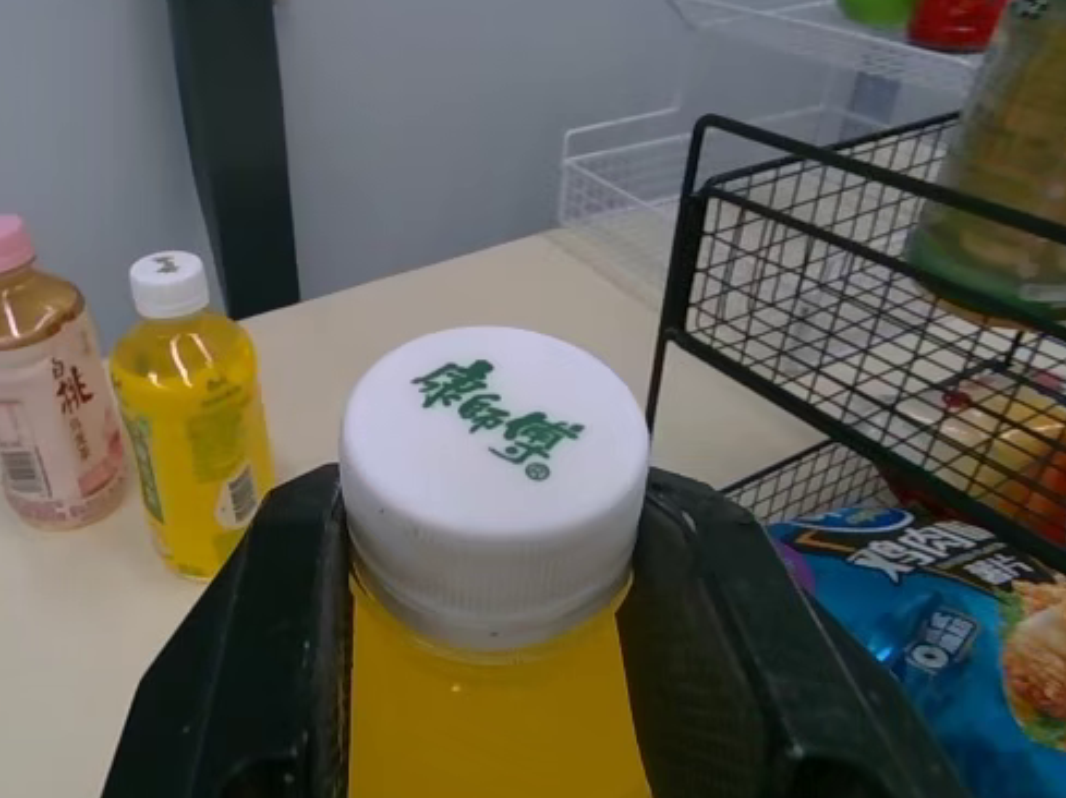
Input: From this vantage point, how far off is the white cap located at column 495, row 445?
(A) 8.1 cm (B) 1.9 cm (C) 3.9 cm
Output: (A)
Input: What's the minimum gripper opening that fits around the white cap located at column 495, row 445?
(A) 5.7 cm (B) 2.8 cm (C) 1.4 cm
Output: (B)
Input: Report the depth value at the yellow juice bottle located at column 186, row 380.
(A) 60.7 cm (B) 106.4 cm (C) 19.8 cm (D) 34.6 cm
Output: (D)
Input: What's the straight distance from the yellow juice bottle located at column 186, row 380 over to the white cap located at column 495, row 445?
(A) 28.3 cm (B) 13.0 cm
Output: (A)
